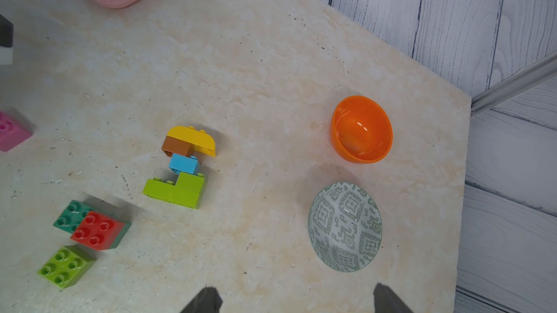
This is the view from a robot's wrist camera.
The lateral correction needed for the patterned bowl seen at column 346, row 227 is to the right.
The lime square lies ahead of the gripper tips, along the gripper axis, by 105 mm.
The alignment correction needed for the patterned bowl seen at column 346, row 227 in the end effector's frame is 75 mm right and 144 mm down.
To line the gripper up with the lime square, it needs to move 261 mm left.
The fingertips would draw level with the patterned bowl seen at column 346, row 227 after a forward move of 208 mm.
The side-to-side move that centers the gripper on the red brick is 225 mm left.
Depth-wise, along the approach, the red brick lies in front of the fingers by 123 mm.
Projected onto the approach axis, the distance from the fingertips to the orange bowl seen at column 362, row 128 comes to 311 mm.
